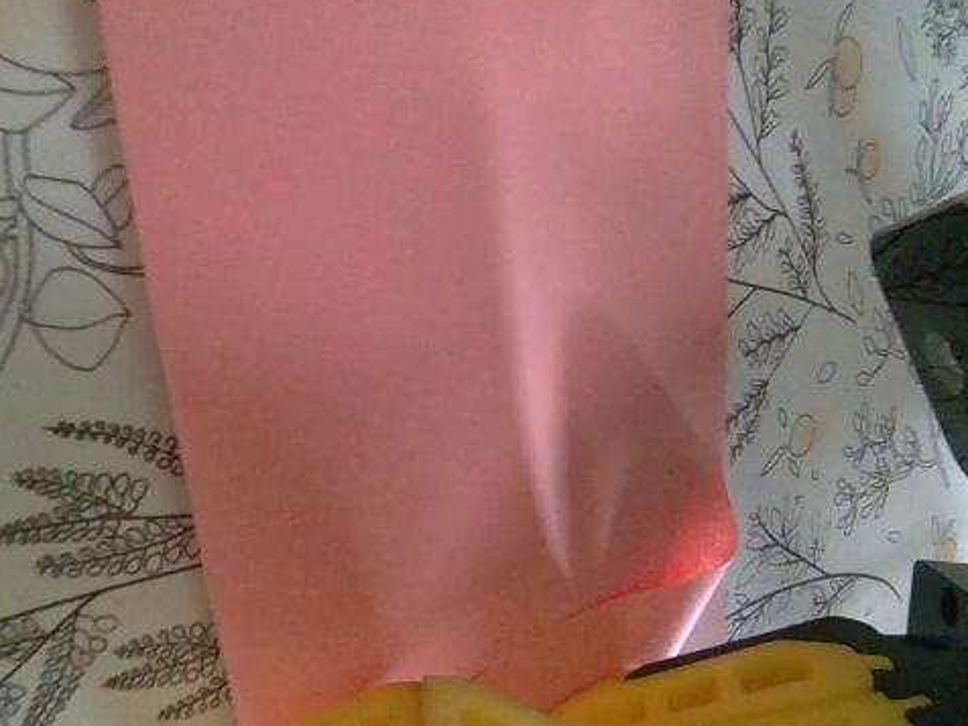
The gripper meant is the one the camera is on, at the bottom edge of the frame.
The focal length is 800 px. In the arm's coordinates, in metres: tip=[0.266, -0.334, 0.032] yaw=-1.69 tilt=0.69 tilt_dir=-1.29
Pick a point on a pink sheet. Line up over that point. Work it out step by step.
Pink sheet: pixel (428, 165)
Going straight down, the gripper lands at: (362, 675)
Error right in the picture ≈ 0.010 m
Error up in the picture ≈ 0.065 m
Picture right, in the arm's axes = (cos(yaw), sin(yaw)) = (cos(-1.69), sin(-1.69)) = (-0.119, -0.993)
Picture up, in the arm's axes = (-sin(yaw), cos(yaw)) = (0.993, -0.119)
Move = error right × picture right + error up × picture up = 0.010 × (-0.119, -0.993) + 0.065 × (0.993, -0.119) = (0.063, -0.018) m
Goal = tip + move = (0.266, -0.334) + (0.063, -0.018) = (0.329, -0.352) m
Distance to move = √(0.063² + (-0.018)²) = 0.066 m
Lined up to begin with (within 0.02 m)? 0.066 ≥ 0.02, so no
